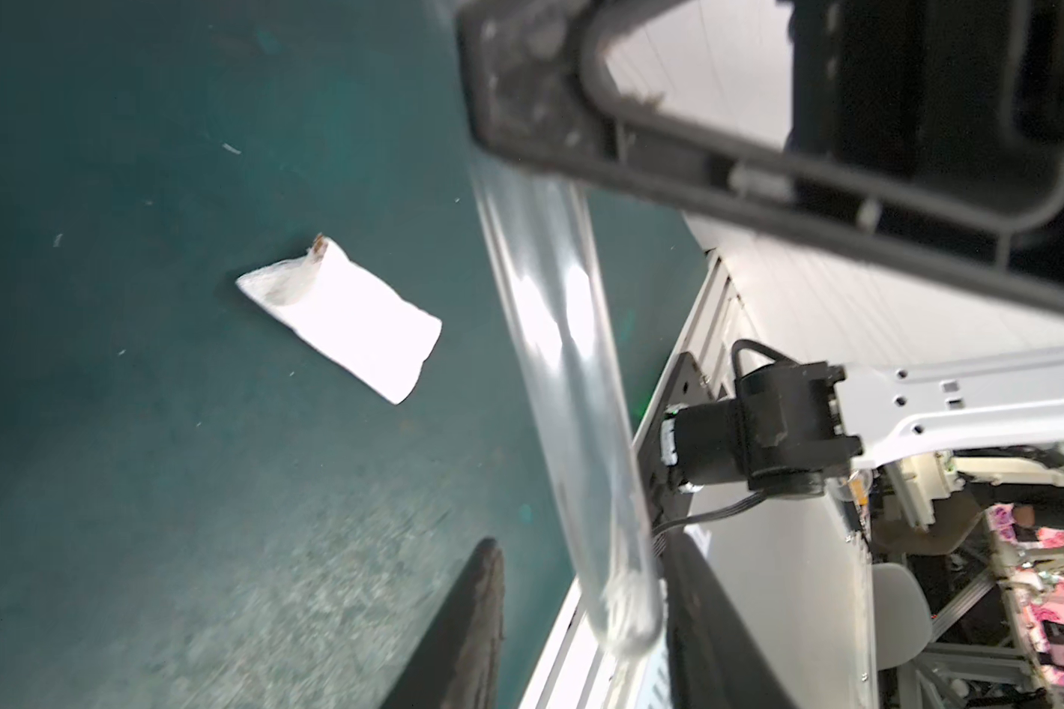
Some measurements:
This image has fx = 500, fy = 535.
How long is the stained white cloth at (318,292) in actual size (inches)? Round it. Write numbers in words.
Three inches
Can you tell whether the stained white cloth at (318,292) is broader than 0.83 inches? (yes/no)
Yes
